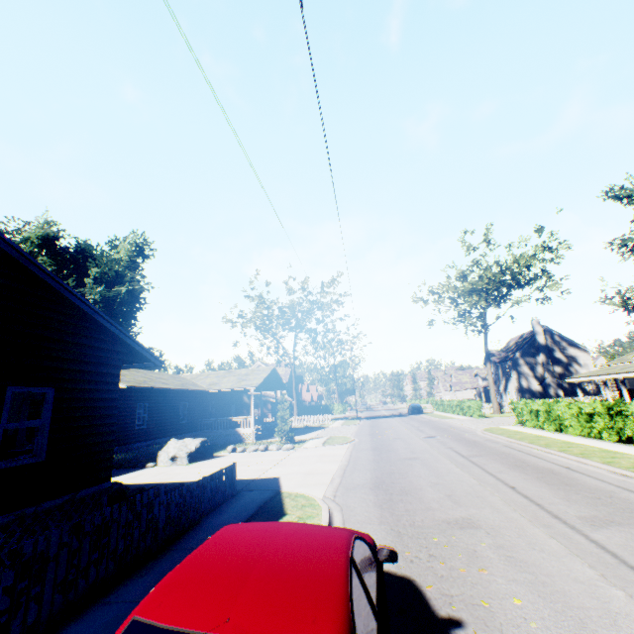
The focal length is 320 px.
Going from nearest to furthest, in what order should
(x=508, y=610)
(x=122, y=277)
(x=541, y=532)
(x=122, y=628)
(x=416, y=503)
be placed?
(x=122, y=628), (x=508, y=610), (x=541, y=532), (x=416, y=503), (x=122, y=277)

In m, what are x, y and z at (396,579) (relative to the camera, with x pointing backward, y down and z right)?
(-5.07, 4.19, 1.28)

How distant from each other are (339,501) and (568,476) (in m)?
7.35

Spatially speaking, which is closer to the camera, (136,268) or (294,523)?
(294,523)

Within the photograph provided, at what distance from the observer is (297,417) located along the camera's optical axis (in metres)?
41.2

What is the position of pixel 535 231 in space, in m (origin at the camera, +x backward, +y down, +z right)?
(-34.56, -9.34, 23.82)

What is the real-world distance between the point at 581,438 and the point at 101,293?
4449 centimetres

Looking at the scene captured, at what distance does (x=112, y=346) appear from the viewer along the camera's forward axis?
30.9ft

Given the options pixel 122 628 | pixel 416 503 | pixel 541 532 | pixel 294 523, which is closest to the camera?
pixel 122 628

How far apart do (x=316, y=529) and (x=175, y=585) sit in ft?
4.38

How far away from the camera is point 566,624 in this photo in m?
3.84

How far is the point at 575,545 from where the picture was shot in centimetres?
571

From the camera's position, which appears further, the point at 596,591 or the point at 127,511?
the point at 127,511

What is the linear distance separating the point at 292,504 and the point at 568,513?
6608mm

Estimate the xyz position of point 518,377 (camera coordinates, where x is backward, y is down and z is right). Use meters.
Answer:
(-44.78, 8.61, 28.48)

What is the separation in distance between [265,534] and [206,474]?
1347cm

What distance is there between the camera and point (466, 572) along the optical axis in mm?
5117

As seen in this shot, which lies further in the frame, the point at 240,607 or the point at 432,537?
the point at 432,537

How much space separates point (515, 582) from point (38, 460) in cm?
942

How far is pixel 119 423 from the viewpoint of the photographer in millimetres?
18906

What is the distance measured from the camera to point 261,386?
29.9 metres

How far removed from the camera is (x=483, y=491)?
29.7 ft

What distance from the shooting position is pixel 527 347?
4562 centimetres
